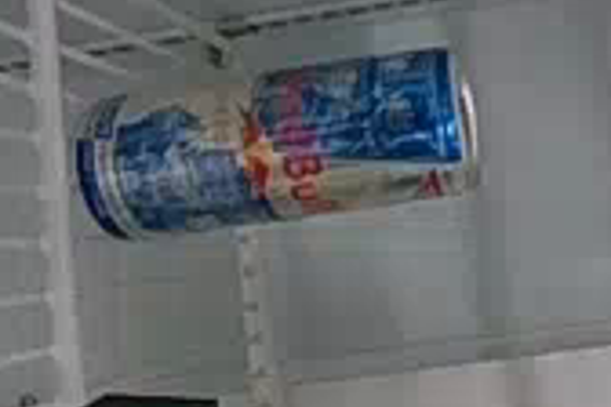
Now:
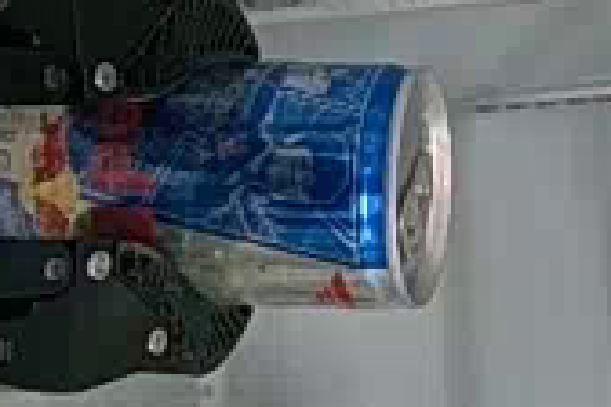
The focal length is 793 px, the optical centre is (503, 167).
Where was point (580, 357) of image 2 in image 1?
[591, 217]
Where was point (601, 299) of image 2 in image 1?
[607, 163]
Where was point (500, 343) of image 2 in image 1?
[516, 210]
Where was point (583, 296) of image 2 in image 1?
[590, 161]
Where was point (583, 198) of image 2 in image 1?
[584, 72]
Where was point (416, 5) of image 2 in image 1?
out of view
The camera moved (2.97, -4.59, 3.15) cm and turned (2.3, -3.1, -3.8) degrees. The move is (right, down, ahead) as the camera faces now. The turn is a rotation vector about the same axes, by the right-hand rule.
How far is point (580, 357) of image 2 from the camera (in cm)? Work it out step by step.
In image 1: (591, 217)
Lens distortion: small
With the camera's turn undone = (591, 217) rotated by (-2.3, 3.1, 3.8) degrees = (630, 257)
Disparity in y = 257 - 357 = -100 px
Pixels from centre = 257 - 167 = 90 px
Depth = (focal length * move down - pixels from centre * move ahead) / disparity = (793 * (-4.59) - 90 * 3.15) / (-100) = (-3639.87 - 283.5) / (-100) = -3923.37 / (-100) = 39.2 cm
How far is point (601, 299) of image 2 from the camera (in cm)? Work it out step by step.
In image 1: (607, 163)
Lens distortion: small
With the camera's turn undone = (607, 163) rotated by (-2.3, 3.1, 3.8) degrees = (650, 203)
Disparity in y = 203 - 299 = -96 px
Pixels from centre = 203 - 167 = 36 px
Depth = (focal length * move down - pixels from centre * move ahead) / disparity = (793 * (-4.59) - 36 * 3.15) / (-96) = (-3639.87 - 113.4) / (-96) = -3753.27 / (-96) = 39.1 cm
